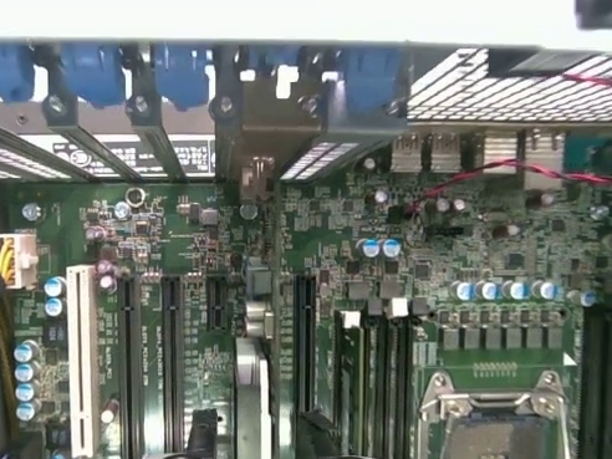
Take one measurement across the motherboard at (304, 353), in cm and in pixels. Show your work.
Real span ≈ 27.2 cm
Edge pixels: (17, 389), (582, 319)
Span in pixels = sqrt((582 - 17)^2 + (389 - 319)^2) = 569 px
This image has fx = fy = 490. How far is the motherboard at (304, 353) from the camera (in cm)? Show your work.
Depth = focal length * real span / span in pixels = 490 * 27.2 / 569 = 23.4 cm
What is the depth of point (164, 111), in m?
0.119
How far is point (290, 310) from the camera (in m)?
0.231
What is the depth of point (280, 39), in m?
0.078
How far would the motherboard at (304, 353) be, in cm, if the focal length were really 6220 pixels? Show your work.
Depth = focal length * real span / span in pixels = 6220 * 27.2 / 569 = 297.3 cm
